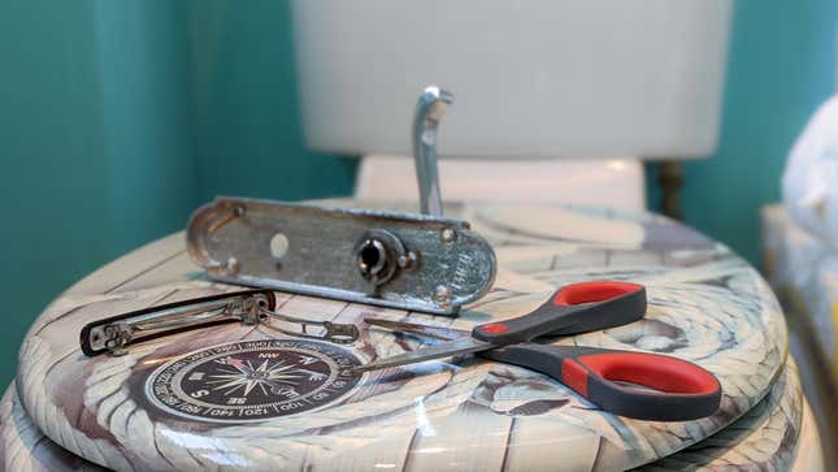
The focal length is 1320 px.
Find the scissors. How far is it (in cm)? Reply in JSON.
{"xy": [576, 362], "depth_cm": 54.3}
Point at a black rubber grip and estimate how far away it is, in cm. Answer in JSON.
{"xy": [572, 312], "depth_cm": 60.4}
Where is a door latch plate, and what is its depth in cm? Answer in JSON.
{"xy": [343, 252], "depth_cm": 69.1}
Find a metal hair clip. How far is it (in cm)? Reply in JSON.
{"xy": [203, 316], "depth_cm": 62.8}
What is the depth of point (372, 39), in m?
1.01
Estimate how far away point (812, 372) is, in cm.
89.9
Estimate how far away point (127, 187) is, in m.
0.99
